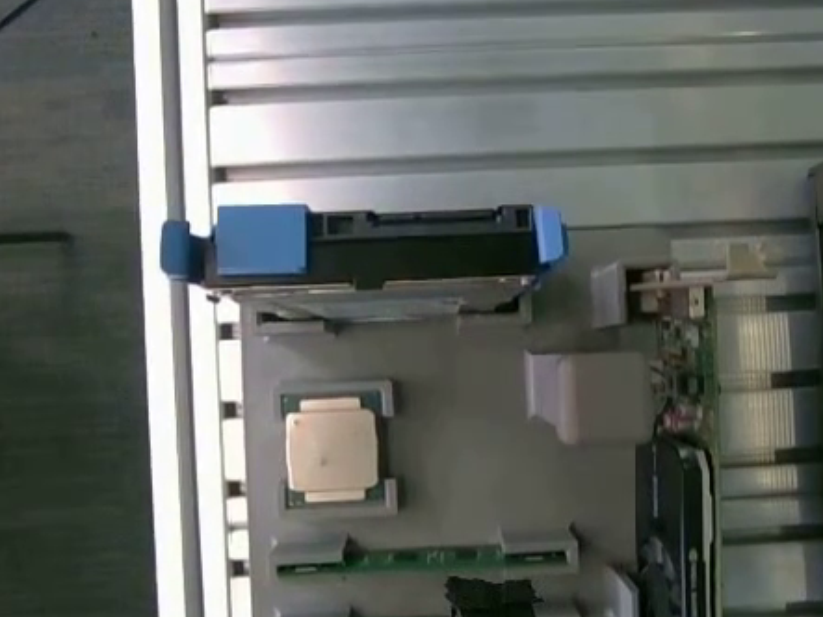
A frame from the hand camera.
Need the farther of the processor chip at (331, 446) and the expansion card at (680, 521) from the camera. the processor chip
Need the farther of the blue caddy at (374, 244) and the grey holder tray at (457, 474) from the camera. the grey holder tray
3.4 inches of clearance, enough for the processor chip at (331, 446)? yes
For this image, determine the depth of the ribbed metal table at (513, 47). Measure in inches. No need to be exact. Say it as you would aloud. fifteen inches
